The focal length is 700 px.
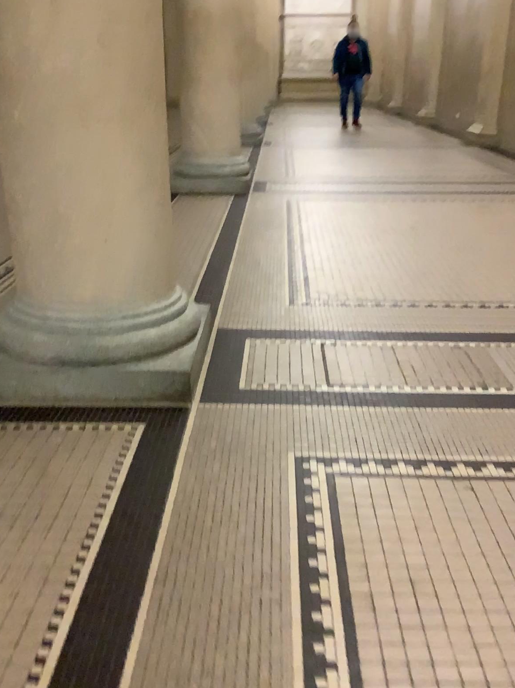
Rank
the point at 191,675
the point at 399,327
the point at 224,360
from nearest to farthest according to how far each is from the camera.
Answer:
1. the point at 191,675
2. the point at 224,360
3. the point at 399,327

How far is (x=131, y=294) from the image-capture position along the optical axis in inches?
90.8

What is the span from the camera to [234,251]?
13.5 feet

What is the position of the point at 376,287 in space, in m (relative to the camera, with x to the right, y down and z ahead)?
(0.59, -0.28, 3.50)

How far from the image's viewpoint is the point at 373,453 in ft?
6.41

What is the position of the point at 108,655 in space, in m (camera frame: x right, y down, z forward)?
(-0.27, 0.56, 1.27)

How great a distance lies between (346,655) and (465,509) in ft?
1.91

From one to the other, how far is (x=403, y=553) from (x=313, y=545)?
0.65 feet

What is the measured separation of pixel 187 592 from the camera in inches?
56.1

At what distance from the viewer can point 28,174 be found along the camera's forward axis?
212 centimetres

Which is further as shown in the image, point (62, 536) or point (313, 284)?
point (313, 284)

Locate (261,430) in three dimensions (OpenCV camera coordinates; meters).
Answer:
(0.01, 0.25, 2.07)

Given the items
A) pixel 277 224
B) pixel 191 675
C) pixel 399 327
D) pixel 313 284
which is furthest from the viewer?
pixel 277 224

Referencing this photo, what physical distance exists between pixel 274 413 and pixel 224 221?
277 centimetres

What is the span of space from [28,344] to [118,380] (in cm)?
32

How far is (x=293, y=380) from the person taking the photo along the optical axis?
7.90 ft

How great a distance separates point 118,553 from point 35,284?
41.4 inches

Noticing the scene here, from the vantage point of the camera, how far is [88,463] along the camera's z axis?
6.23ft

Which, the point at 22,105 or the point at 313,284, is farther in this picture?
the point at 313,284

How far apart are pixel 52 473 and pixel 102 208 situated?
0.81 metres

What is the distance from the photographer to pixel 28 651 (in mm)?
1281

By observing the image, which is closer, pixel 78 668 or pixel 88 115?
pixel 78 668

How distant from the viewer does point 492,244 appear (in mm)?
4357
